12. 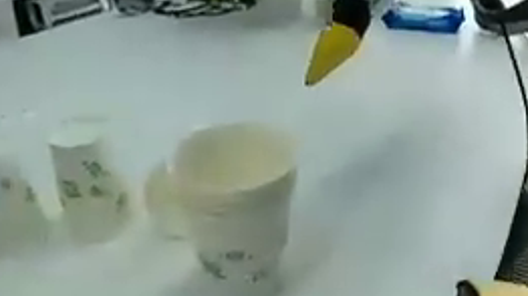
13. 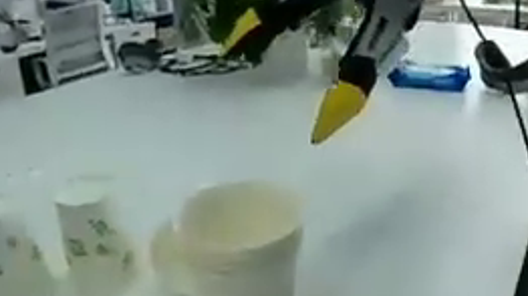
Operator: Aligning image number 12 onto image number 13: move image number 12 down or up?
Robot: down
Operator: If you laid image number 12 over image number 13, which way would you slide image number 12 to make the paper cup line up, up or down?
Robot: down
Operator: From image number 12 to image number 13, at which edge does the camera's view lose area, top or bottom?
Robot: bottom
